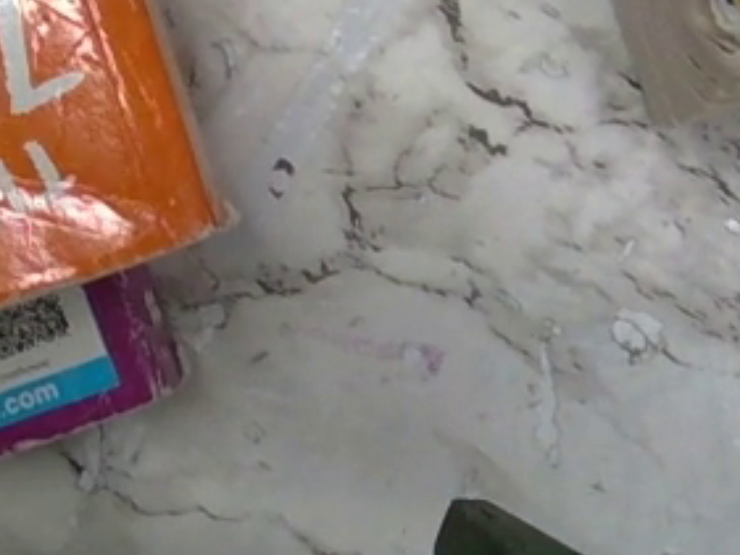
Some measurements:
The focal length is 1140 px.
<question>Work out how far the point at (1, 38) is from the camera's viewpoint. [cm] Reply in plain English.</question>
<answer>The distance from the camera to the point at (1, 38) is 13.7 centimeters.</answer>
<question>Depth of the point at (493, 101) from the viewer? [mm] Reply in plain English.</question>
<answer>From where the picture was taken, the point at (493, 101) is about 188 millimeters away.</answer>
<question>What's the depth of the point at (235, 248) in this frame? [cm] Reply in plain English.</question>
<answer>The estimated depth of the point at (235, 248) from the camera is 18.8 centimeters.</answer>
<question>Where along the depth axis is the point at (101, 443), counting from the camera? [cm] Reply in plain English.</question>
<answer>In this image, the depth of the point at (101, 443) is roughly 19.0 centimeters.</answer>
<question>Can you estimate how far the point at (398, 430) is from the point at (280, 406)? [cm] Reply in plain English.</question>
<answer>The actual distance between the point at (280, 406) and the point at (398, 430) is close to 2.0 centimeters.</answer>
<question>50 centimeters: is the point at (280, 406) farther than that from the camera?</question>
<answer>No</answer>
